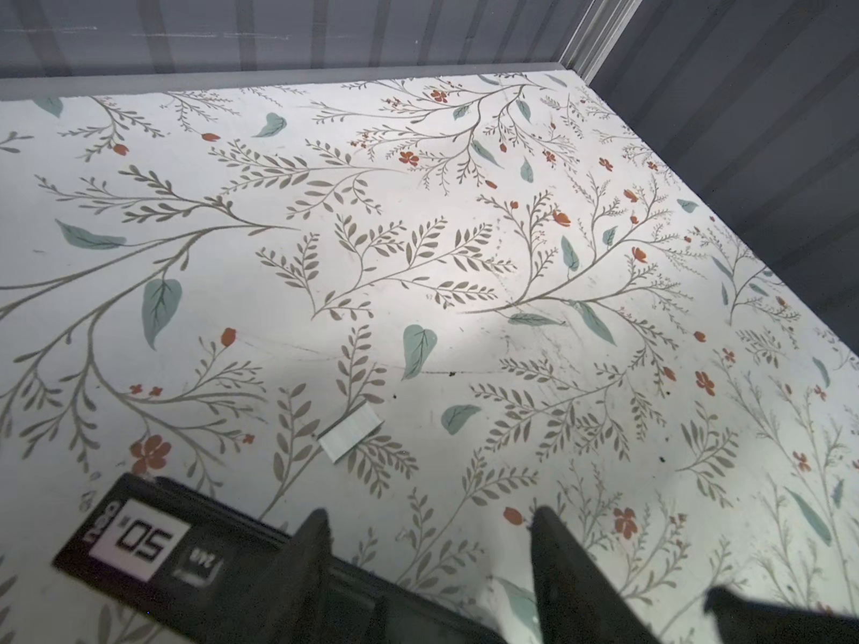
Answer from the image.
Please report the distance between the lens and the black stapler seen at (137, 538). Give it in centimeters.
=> 9 centimetres.
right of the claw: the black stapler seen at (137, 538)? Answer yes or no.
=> No.
